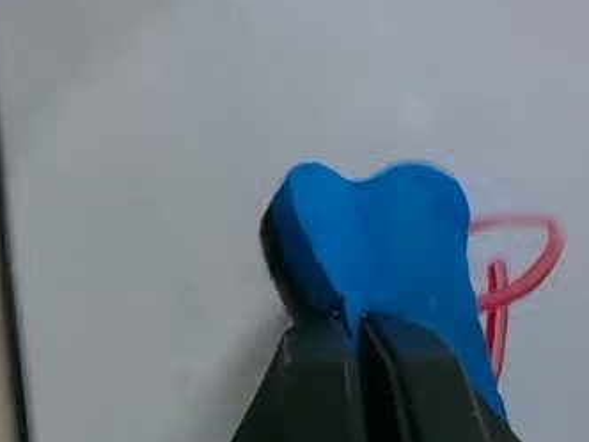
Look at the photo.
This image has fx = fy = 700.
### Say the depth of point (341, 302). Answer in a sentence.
In camera coordinates, point (341, 302) has a depth of 10.0 cm.

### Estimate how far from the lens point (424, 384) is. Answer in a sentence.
The range from the camera to point (424, 384) is 7.2 cm.

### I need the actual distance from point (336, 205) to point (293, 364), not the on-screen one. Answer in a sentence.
Measured point to point, point (336, 205) and point (293, 364) are 4.5 cm apart.

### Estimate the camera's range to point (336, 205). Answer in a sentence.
Relative to the camera, point (336, 205) sits at a depth of 11.6 cm.

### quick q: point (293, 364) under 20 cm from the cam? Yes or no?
yes

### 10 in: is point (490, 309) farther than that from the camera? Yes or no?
no

